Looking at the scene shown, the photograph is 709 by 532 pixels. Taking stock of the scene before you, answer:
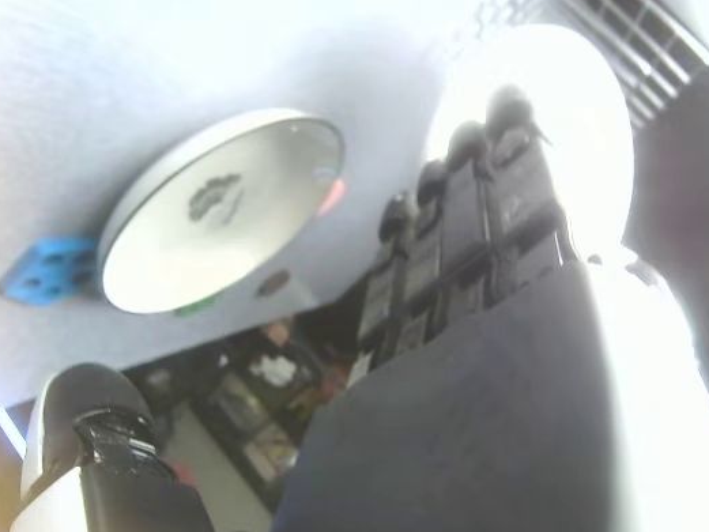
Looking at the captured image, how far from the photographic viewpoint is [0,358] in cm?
30.6

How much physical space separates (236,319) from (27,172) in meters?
0.413

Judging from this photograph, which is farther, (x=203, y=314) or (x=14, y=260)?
(x=203, y=314)

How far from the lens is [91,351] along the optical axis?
0.395 metres

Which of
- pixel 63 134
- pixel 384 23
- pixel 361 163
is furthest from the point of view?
pixel 361 163

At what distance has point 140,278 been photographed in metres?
0.296

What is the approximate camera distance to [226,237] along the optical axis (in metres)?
0.354

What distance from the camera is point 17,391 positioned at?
35.7cm

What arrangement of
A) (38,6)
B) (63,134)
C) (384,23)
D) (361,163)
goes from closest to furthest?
(38,6), (63,134), (384,23), (361,163)

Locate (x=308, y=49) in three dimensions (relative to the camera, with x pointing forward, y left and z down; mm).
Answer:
(257, 25, -121)

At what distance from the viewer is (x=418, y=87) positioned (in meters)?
0.395

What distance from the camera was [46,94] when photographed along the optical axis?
17.5cm

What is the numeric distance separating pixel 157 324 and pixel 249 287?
4.51 inches

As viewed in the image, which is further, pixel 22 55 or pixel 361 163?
pixel 361 163

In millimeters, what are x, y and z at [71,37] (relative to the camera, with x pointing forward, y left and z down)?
(162, 97, -79)

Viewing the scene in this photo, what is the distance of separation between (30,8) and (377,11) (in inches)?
7.20

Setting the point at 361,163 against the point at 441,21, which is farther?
the point at 361,163

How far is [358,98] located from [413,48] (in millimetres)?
54

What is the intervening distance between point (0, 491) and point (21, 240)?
18.64 inches

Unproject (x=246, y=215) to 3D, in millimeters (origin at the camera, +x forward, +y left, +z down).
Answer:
(351, 82, -38)

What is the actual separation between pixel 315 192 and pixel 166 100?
0.516ft

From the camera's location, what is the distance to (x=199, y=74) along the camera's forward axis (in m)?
0.218

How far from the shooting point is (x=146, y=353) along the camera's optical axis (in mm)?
482
